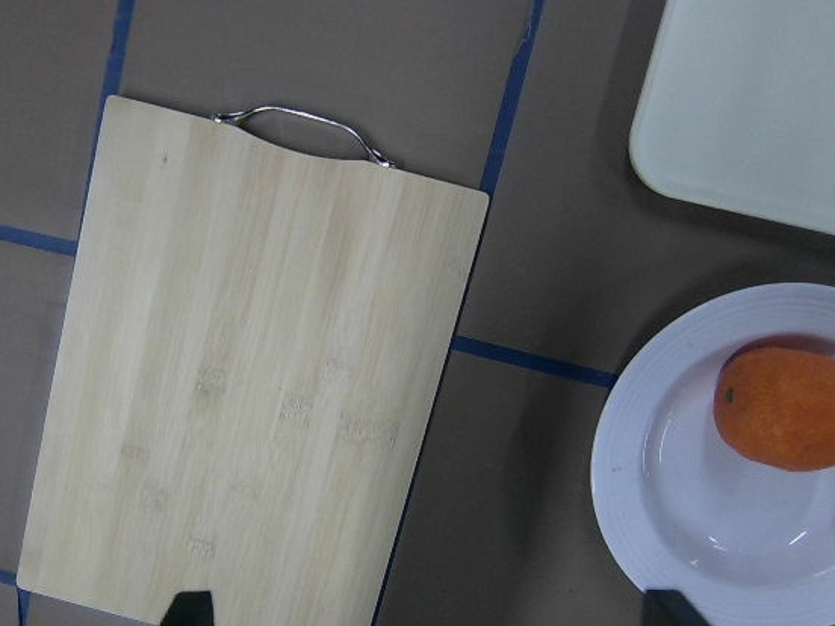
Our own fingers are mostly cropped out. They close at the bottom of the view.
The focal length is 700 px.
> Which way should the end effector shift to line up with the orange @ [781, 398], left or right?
For the orange @ [781, 398], it's right.
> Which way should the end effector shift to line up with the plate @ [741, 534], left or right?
For the plate @ [741, 534], it's right.
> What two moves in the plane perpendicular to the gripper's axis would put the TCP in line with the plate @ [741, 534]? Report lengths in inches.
Move the gripper 9.1 in right and 3.5 in down.
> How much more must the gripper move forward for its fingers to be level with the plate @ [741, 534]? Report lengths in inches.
Roughly 11.2 in ahead of the tips.
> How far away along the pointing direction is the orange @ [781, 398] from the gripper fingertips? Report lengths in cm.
22.4 cm in the pointing direction.
